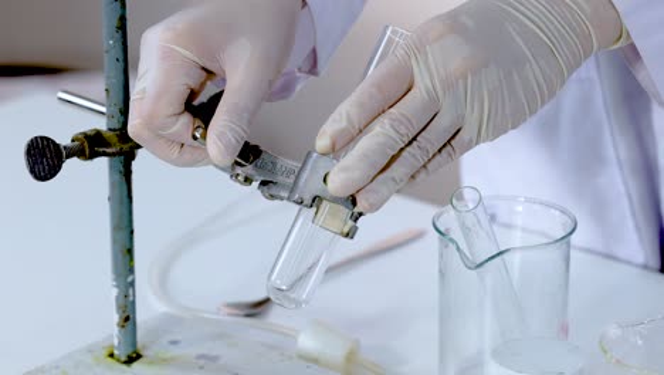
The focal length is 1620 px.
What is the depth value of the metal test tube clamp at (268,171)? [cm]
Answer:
100.5 centimetres.
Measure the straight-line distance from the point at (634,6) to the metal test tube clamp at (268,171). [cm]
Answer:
27.7 centimetres.
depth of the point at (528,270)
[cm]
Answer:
102.3 centimetres.
